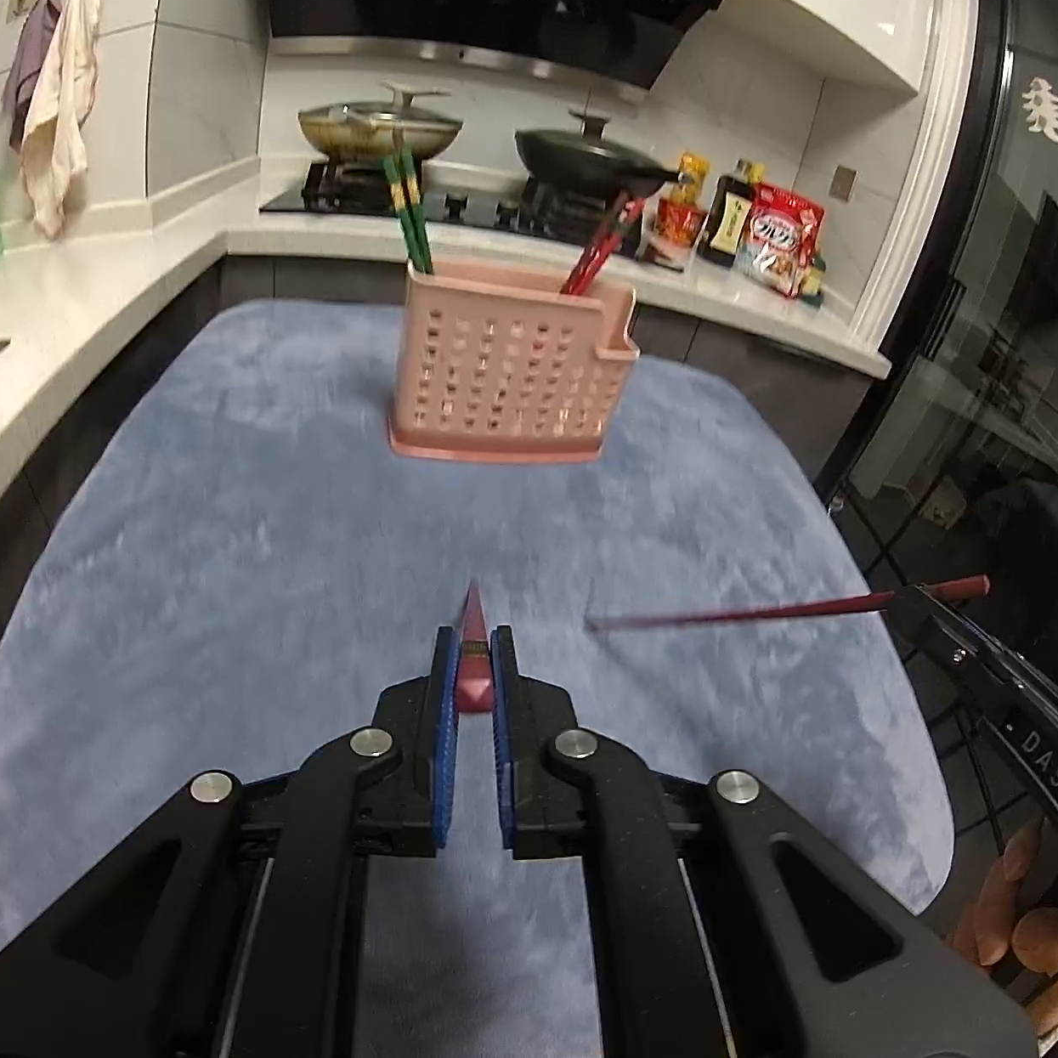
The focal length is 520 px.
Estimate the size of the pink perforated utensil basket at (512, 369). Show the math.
Real size ≈ 15.8 cm
Edges: (504, 462), (528, 269)
Size in pixels = sqrt((528 - 504)^2 + (462 - 269)^2) = 194 px
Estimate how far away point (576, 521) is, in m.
0.388
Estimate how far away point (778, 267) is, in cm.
95.5
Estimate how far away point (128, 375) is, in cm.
46.0
